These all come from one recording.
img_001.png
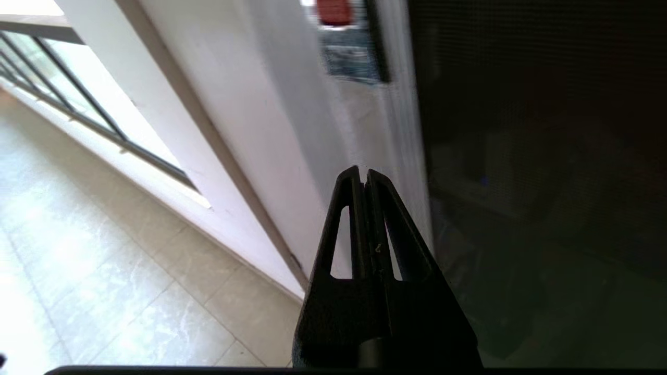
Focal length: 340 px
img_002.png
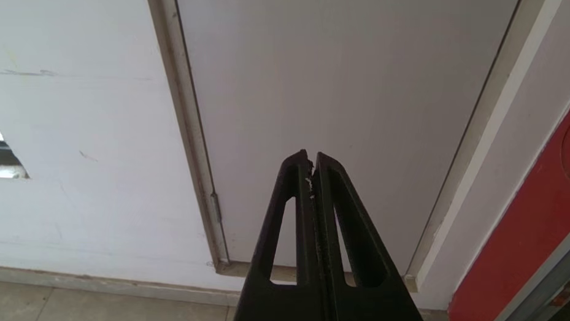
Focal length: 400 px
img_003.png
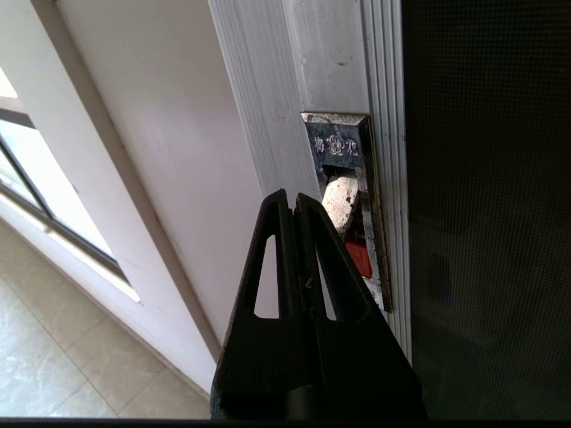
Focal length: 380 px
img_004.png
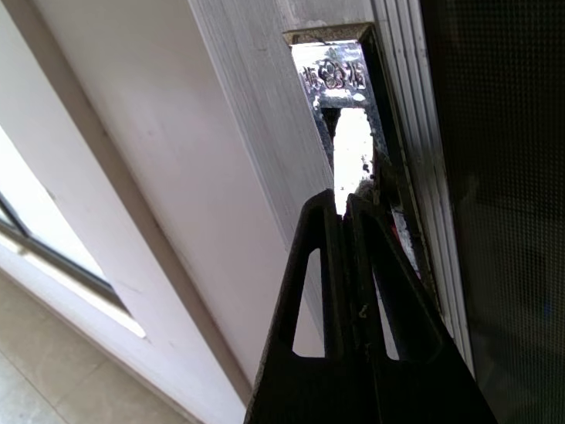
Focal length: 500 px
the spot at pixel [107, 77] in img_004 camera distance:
2 ft
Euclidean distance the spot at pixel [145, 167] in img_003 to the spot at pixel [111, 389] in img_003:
5 ft
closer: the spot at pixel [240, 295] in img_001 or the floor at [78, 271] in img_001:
the spot at pixel [240, 295] in img_001
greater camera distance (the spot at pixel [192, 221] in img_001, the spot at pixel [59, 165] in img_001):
the spot at pixel [59, 165] in img_001
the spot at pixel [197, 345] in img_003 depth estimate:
4 ft
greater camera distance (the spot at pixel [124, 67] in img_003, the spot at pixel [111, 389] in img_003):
the spot at pixel [111, 389] in img_003
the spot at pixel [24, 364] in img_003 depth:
6 ft
